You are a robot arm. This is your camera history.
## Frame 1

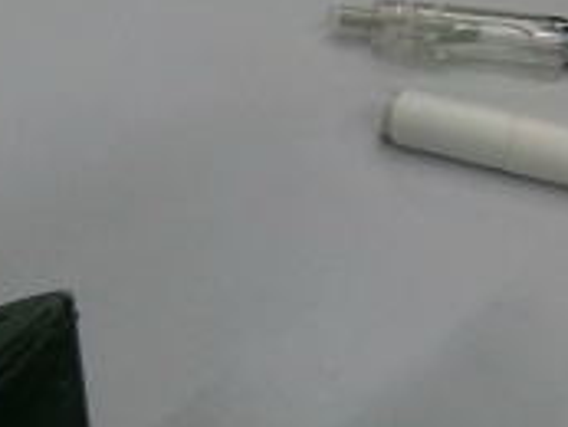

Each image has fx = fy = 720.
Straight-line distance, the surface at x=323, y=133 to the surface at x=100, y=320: 67 millimetres.
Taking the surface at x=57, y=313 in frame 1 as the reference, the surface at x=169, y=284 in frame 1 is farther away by 56 millimetres.
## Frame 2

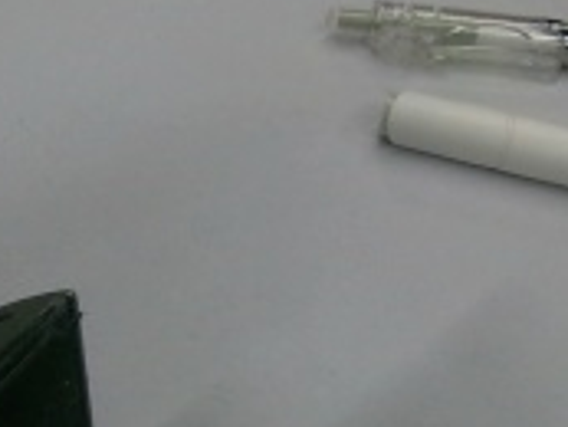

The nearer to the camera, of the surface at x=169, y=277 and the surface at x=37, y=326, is the surface at x=37, y=326.
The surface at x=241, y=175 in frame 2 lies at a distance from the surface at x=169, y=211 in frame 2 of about 18 millimetres.
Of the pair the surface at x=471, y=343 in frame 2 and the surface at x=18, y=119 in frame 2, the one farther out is the surface at x=18, y=119 in frame 2.
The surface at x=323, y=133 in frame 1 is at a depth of 167 millimetres.
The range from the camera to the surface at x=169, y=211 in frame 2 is 152 millimetres.
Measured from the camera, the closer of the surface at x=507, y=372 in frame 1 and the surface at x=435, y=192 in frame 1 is the surface at x=507, y=372 in frame 1.
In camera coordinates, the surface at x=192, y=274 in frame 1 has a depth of 142 millimetres.
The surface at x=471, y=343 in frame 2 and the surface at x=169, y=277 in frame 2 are 61 millimetres apart.
